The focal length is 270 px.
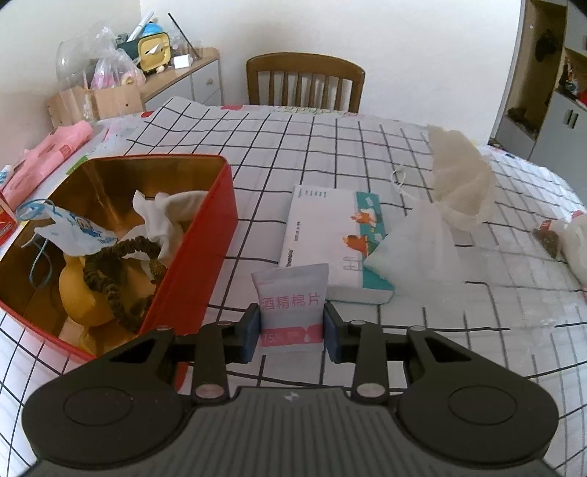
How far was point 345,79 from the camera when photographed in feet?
2.788

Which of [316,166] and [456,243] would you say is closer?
[456,243]

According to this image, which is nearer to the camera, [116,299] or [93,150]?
[116,299]

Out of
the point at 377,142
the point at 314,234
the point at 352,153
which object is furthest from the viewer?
the point at 377,142

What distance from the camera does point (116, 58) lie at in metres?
0.478

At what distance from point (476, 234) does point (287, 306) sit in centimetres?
23.6

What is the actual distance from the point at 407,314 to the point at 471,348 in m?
0.062

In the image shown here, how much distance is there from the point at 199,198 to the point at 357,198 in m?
0.141

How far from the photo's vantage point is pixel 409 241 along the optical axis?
0.206m

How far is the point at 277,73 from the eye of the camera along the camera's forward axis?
92.6 cm

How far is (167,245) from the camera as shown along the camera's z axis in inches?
6.62

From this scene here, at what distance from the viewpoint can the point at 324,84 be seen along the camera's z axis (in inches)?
35.51

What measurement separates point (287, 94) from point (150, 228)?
1.011m

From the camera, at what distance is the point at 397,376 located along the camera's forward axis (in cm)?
15.6

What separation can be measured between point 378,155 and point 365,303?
0.769 feet

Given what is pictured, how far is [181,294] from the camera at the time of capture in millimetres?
150

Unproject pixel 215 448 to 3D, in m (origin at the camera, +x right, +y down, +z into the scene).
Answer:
(-0.015, 0.040, 0.042)

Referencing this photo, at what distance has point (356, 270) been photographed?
190mm

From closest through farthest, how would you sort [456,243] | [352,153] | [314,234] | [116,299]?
[116,299]
[314,234]
[456,243]
[352,153]

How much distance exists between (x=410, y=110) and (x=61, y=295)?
1267mm

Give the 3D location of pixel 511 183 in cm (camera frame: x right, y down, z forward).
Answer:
(36.8, -10.2, 33.7)

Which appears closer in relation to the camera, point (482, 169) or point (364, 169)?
point (482, 169)

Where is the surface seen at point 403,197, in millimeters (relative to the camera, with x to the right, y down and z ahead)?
(127, -53, 288)
